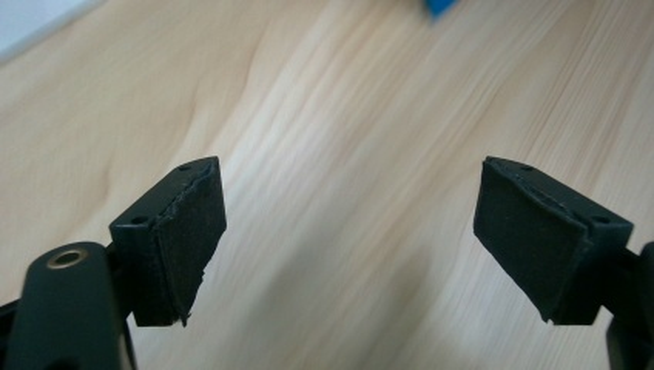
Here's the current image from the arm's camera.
What's the camera's distance to the surface at [420, 222]?
Options: 13.6 centimeters | 7.8 centimeters
=> 13.6 centimeters
Give me the depth of the surface at [2, 144].
Options: 24.8 centimeters | 6.0 centimeters | 15.5 centimeters | 9.7 centimeters
=> 15.5 centimeters
Where along the depth axis is the surface at [472, 104], counting from the camera?
Options: 16.1 centimeters | 66.9 centimeters | 41.6 centimeters | 25.9 centimeters
=> 16.1 centimeters
Give me the depth of the surface at [512, 202].
Options: 8.3 centimeters | 14.1 centimeters
=> 8.3 centimeters
Camera-to-surface at [296, 82] range?
Options: 8.4 centimeters | 16.8 centimeters
=> 16.8 centimeters
i need the depth for the surface at [631, 284]
Options: 6.1 centimeters | 11.5 centimeters
=> 6.1 centimeters
